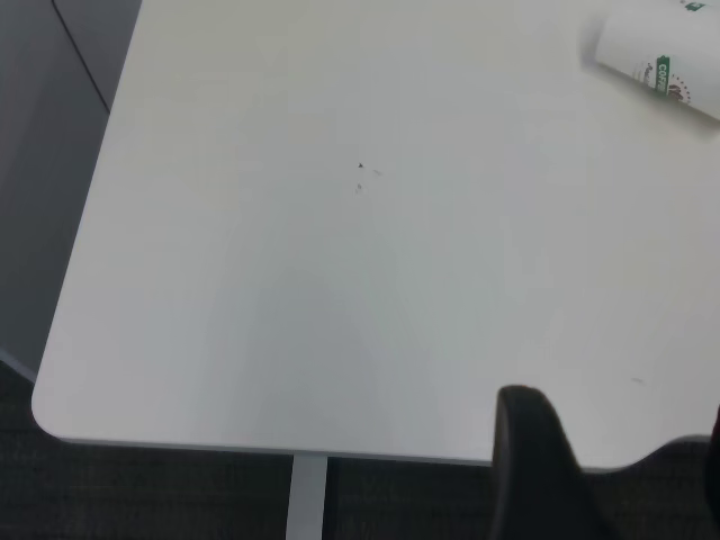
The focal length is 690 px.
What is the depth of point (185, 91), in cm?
61.7
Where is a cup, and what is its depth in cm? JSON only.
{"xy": [664, 57], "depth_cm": 56.2}
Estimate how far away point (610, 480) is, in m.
1.279
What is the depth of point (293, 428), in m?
0.480
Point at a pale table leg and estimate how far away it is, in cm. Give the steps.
Position in the image: (306, 501)
Endpoints: (289, 496), (324, 499)
Span in pixels = sqrt((324 - 289)**2 + (499 - 496)**2) = 35 px
Physical span ~ 6.4 cm
Distance from the camera = focal length * physical span / span in pixels = 690 * 6.4 / 35 = 126.2 cm
